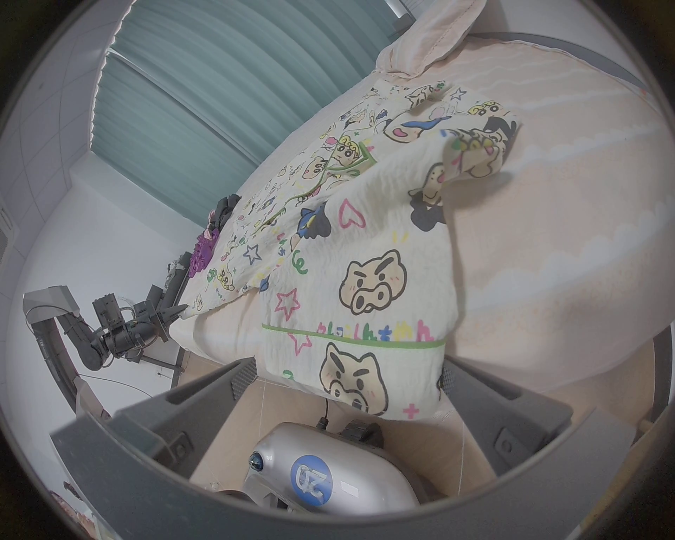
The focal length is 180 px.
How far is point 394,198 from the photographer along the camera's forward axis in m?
0.109

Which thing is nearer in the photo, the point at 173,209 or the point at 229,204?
the point at 229,204

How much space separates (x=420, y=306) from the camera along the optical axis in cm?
8.5

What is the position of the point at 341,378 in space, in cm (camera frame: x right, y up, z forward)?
(0.3, -6.6, 10.0)

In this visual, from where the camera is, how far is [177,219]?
6.641 ft

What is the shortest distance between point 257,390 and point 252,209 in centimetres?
83.6

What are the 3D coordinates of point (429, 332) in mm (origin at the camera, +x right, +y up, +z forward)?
(44, -30, 79)

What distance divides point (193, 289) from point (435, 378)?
35.32 inches

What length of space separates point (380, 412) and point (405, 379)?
2.6 cm

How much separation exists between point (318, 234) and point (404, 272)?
7.3 centimetres

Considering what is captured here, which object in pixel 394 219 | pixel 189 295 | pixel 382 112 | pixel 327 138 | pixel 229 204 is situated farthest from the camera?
pixel 229 204

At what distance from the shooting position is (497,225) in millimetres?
74

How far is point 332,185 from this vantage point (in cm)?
20.4

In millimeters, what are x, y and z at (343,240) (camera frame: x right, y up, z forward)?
(5, 22, 132)

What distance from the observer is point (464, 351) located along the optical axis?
7.0cm

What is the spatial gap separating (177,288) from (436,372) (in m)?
2.863

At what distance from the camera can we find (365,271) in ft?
0.375

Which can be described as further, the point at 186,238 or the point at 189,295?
the point at 186,238

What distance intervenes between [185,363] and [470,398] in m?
2.805

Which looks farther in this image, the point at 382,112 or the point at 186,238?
the point at 186,238

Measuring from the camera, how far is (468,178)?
96 millimetres

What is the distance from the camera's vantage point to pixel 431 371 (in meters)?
0.073

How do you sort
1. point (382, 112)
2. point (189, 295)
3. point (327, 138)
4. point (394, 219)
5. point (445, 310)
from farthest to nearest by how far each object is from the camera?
point (189, 295)
point (327, 138)
point (382, 112)
point (394, 219)
point (445, 310)
